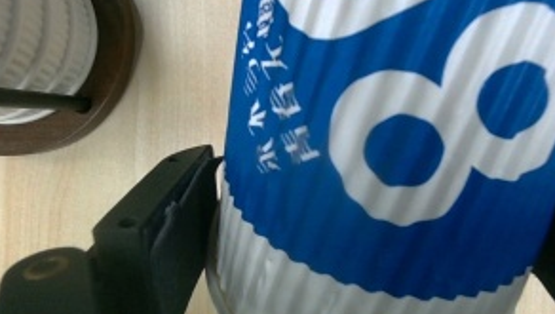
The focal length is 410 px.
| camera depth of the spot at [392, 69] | 44 mm |
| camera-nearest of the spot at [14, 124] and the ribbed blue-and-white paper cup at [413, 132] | the ribbed blue-and-white paper cup at [413, 132] |
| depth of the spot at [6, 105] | 147 mm |
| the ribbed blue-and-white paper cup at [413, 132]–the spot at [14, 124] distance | 197 mm |
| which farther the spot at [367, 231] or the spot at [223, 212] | the spot at [223, 212] |
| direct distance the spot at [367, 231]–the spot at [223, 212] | 30 mm |
